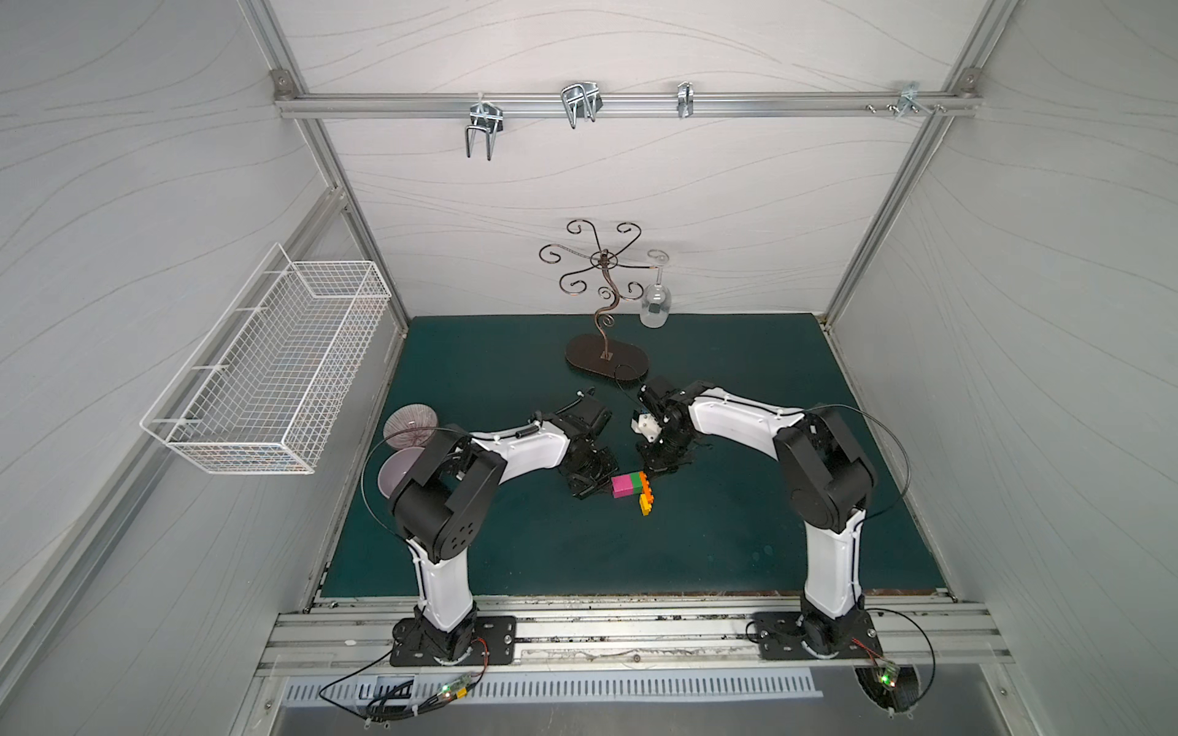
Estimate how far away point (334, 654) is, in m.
0.739
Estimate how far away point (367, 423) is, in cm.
108.4
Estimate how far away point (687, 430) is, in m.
0.720
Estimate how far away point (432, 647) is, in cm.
69.0
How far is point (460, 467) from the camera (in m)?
0.553
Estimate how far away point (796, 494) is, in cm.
55.0
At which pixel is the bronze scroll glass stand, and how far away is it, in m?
(596, 354), 1.129 m
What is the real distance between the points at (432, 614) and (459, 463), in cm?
24.3
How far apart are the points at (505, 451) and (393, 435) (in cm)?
12.6
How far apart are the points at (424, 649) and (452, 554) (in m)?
0.379
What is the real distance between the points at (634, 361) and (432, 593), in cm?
70.5
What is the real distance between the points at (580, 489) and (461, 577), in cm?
28.6
